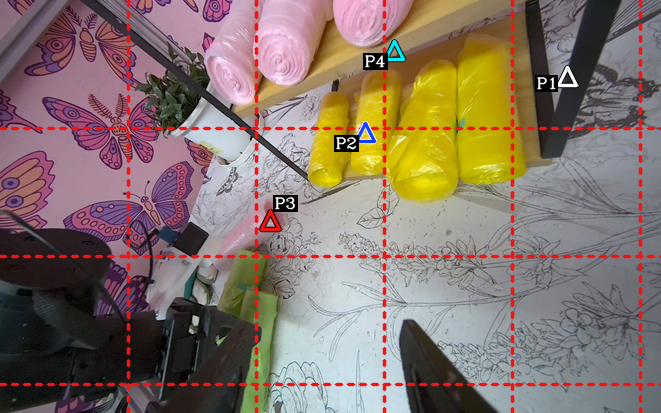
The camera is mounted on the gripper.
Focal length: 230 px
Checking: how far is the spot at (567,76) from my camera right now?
It's roughly 15 cm from the lens.

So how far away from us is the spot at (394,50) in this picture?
Its depth is about 16 cm.

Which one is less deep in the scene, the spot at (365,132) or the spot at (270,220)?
The spot at (365,132) is nearer.

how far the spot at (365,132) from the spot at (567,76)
~18 cm

